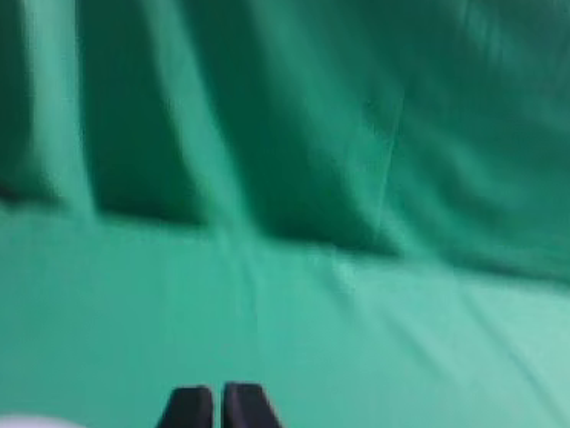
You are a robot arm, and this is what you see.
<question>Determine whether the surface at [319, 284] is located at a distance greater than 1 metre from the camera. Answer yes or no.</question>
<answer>No</answer>
